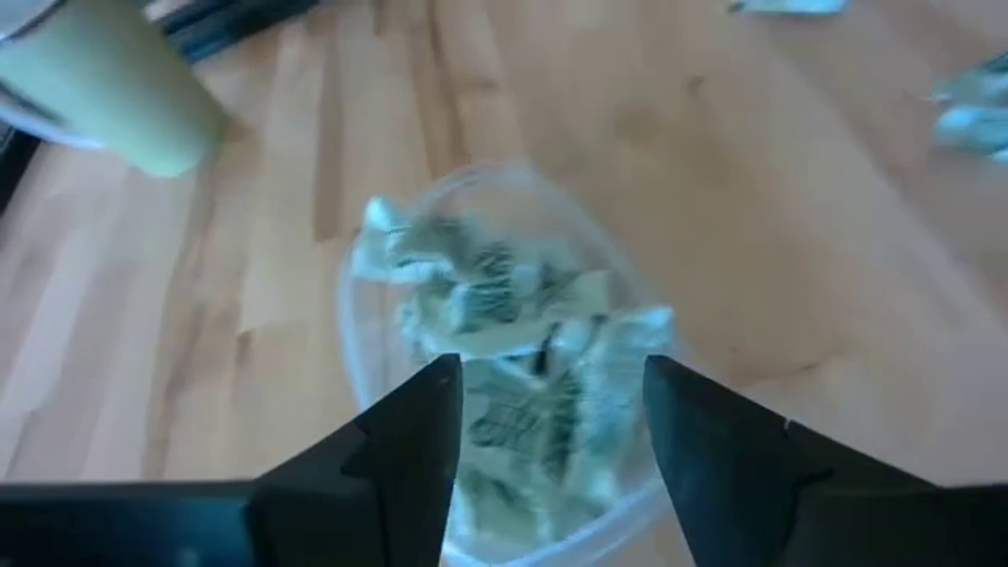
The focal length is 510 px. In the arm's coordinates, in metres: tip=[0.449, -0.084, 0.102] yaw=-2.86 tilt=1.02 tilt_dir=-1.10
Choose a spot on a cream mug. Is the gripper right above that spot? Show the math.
Cream mug: pixel (100, 85)
Where the gripper would land: (592, 448)
Error right in the picture ~ -0.269 m
Error up in the picture ~ 0.236 m
Picture right, in the arm's axes = (cos(yaw), sin(yaw)) = (cos(-2.86), sin(-2.86)) = (-0.961, -0.278)
Picture up, in the arm's axes = (-sin(yaw), cos(yaw)) = (0.278, -0.961)
Move = error right * picture right + error up * picture up = -0.269 * (-0.961, -0.278) + 0.236 * (0.278, -0.961) = (0.324, -0.152) m
New position = tip + move = (0.449, -0.084) + (0.324, -0.152) = (0.773, -0.236) m
Distance to move = sqrt(0.324**2 + (-0.152)**2) = 0.358 m
Lined up (within 0.02 m)? 0.358 >= 0.02, so no
